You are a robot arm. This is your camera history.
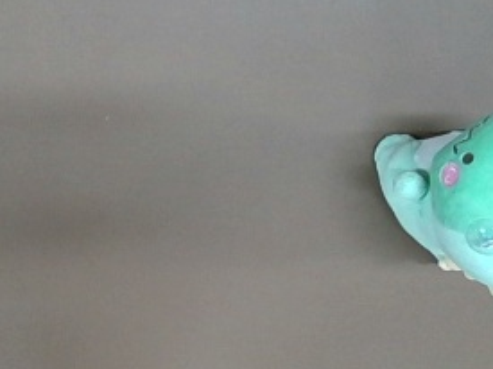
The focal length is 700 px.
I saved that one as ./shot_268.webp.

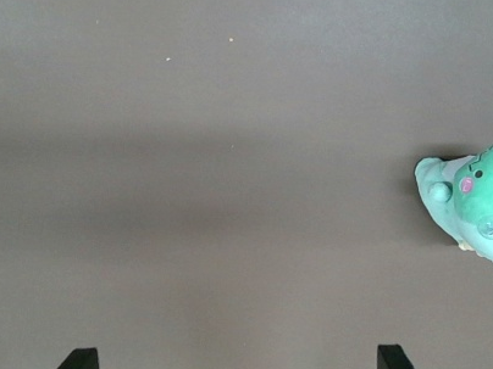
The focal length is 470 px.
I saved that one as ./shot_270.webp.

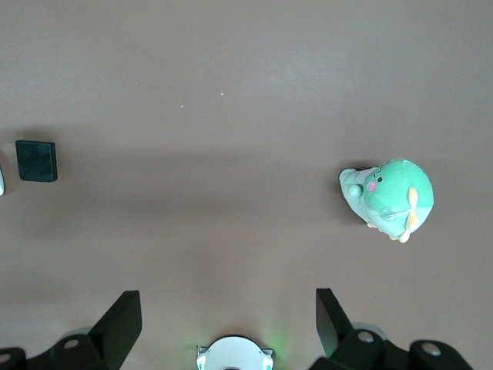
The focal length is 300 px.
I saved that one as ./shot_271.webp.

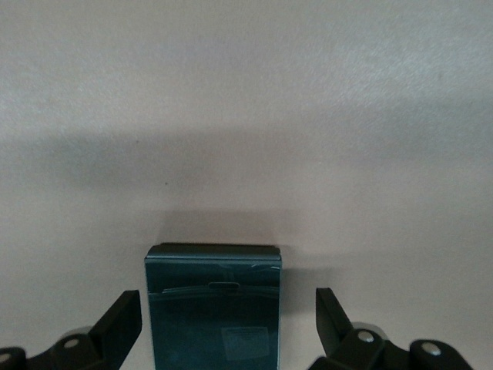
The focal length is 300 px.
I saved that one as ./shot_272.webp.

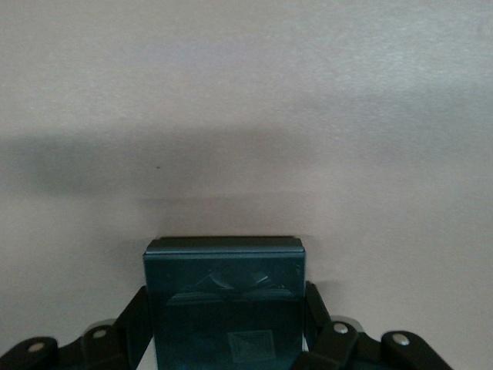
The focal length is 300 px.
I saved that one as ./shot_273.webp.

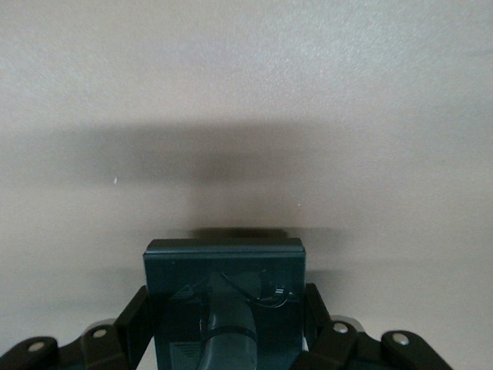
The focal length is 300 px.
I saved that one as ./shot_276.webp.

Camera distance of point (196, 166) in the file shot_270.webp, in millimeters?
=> Approximately 634 millimetres.
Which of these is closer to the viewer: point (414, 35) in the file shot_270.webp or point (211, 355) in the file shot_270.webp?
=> Point (414, 35) in the file shot_270.webp.
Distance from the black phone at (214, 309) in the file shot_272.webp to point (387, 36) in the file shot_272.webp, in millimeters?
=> Approximately 160 millimetres.
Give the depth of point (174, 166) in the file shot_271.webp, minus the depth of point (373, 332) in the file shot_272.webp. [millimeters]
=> 520 millimetres.
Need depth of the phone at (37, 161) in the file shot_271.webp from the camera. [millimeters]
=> Approximately 608 millimetres.
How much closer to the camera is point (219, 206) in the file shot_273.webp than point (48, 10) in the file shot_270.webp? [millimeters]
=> 458 millimetres.
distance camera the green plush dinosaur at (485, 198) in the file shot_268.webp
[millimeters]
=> Approximately 484 millimetres.
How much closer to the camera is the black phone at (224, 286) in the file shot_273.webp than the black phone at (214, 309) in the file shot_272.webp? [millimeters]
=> 26 millimetres.
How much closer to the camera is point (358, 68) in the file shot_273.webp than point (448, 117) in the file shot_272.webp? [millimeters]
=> 22 millimetres.
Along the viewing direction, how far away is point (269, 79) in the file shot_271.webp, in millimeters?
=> Approximately 574 millimetres.
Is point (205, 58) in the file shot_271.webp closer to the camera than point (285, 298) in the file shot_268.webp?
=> Yes.
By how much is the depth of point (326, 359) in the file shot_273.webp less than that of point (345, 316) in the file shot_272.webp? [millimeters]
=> 33 millimetres.
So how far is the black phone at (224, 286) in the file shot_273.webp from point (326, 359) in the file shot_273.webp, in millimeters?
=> Approximately 54 millimetres.
